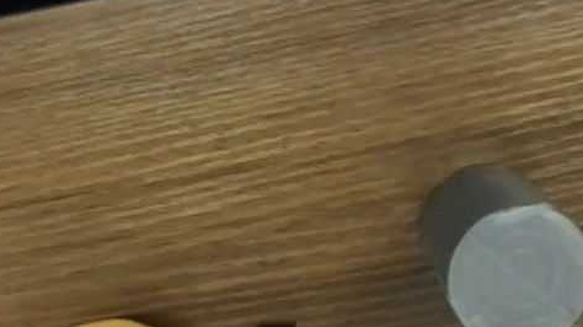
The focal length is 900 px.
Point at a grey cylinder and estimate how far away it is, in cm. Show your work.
Position in the image: (508, 251)
Endpoints: (451, 308), (553, 206)
Apparent span = √((553 - 451)² + (308 - 206)²) = 144 px
True span ≈ 4.1 cm
Depth = focal length × true span / apparent span = 900 × 4.1 / 144 = 25.6 cm
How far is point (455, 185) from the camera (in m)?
0.297
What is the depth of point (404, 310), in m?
0.328
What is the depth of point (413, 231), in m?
0.320
